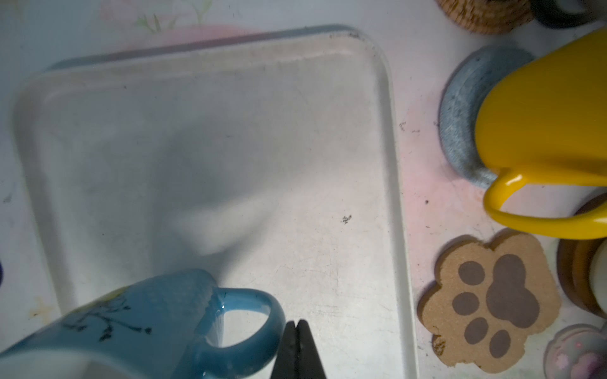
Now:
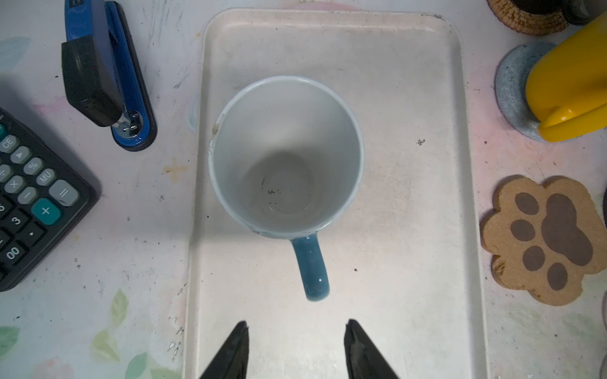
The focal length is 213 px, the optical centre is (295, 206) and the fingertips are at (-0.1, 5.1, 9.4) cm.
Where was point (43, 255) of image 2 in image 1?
out of view
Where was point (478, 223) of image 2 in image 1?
[415, 306]
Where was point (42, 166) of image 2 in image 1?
out of view
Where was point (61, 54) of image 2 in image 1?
out of view
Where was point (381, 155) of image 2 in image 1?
[298, 245]
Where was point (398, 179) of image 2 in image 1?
[322, 271]
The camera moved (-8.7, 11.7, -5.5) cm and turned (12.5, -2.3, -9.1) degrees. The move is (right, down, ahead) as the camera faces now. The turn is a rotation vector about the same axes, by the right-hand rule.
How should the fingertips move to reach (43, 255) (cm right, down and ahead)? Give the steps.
In image 1: out of view, so can't triangulate
Depth by eye ~ 19.9 cm
Right of the camera ~ -23.7 cm
Down from the camera ~ 4.2 cm
Offset = (right, down, depth) - fingertips = (-23.7, 4.2, 19.9) - (-0.1, 5.1, 9.4) = (-23.6, -0.9, 10.5) cm
Between the fingers? no
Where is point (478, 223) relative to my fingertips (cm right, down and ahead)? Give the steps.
In image 1: (415, 306)
Lens distortion: small
Corrected for the turn = (415, 306) rotated by (-12.5, 2.3, 9.1) degrees = (422, 397)
Parallax in y = 397 - 223 = 174 px
Pixels from centre = 397 - 206 = 191 px
Depth = (focal length * move down - pixels from centre * move ahead) / parallax = (213 * 11.7 - 191 * (-5.5)) / 174 = (2492.1 - (-1050.5)) / 174 = 3542.6 / 174 = 20.4 cm
Right of the camera ~ 17.5 cm
Down from the camera ~ 1.4 cm
Offset = (right, down, depth) - fingertips = (17.5, 1.4, 20.4) - (-0.1, 5.1, 9.4) = (17.6, -3.7, 11.0) cm
Between the fingers? no
